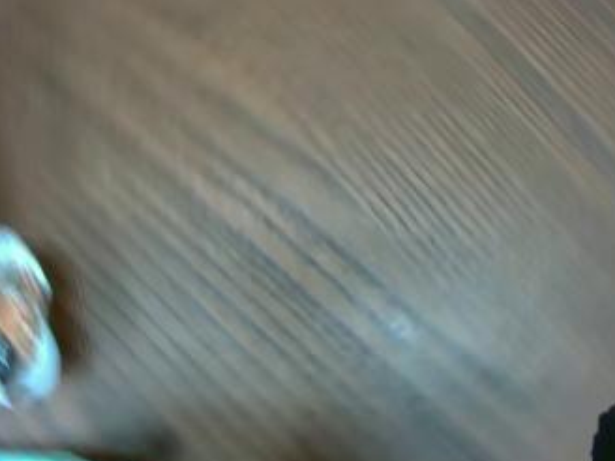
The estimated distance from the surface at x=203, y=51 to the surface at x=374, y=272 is 11 cm.
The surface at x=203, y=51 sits 24 cm from the camera.
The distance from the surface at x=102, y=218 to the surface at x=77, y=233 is 1 cm.
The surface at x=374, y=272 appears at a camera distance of 23 cm.
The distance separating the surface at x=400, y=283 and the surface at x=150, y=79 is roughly 13 cm.
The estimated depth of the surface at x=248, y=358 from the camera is 22 cm.
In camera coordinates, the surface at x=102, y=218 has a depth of 23 cm.
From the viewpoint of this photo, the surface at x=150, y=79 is 24 cm away.
